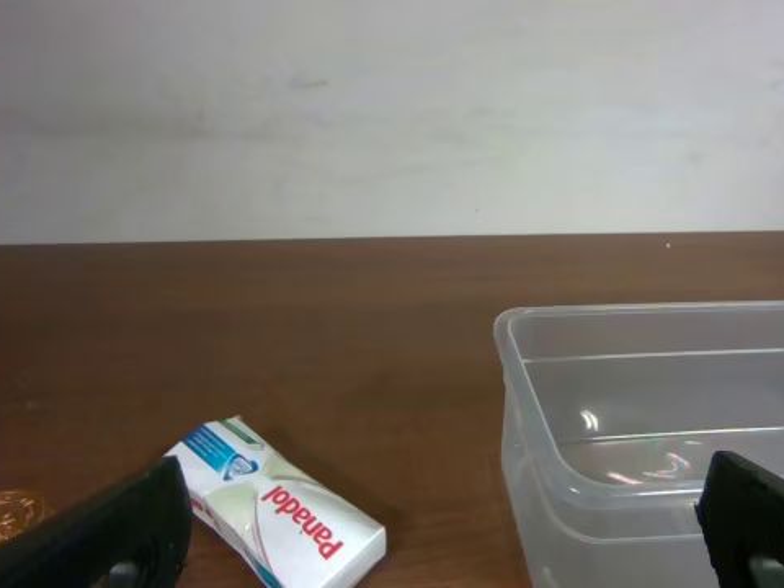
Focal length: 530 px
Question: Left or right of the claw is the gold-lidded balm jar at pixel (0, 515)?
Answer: Left.

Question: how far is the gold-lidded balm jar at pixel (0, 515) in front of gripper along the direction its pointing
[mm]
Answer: About 124 mm.

